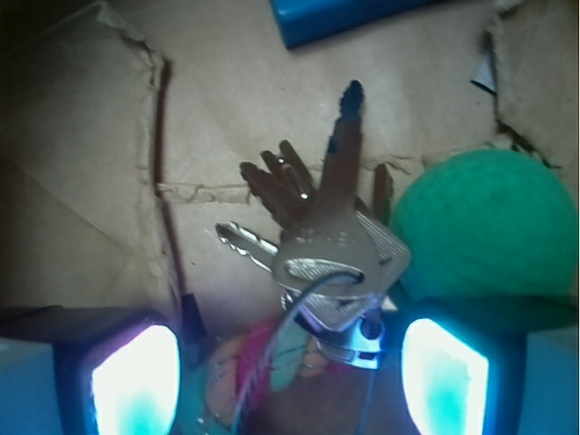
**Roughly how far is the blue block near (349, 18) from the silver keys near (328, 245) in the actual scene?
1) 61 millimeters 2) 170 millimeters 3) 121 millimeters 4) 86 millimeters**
1)

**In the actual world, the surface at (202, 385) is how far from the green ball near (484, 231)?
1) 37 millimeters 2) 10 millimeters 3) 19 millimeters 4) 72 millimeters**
4)

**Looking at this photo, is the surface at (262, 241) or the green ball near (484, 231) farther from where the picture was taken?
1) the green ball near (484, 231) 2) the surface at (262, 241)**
2)

